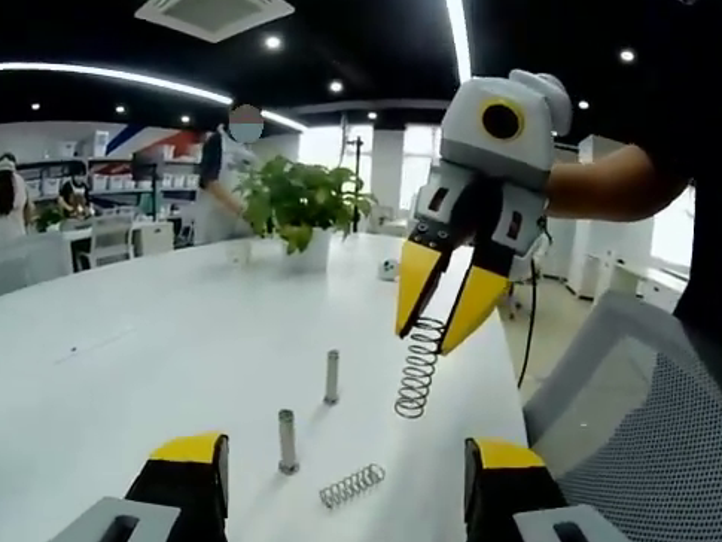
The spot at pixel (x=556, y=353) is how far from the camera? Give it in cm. 215.8 centimeters.
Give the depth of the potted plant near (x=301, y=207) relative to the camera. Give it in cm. 81.5 centimeters.
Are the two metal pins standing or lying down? Both metal pins are standing upright.
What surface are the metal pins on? A white tabletop
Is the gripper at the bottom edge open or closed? Wide open
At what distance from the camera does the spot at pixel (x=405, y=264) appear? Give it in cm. 15.7 centimeters.
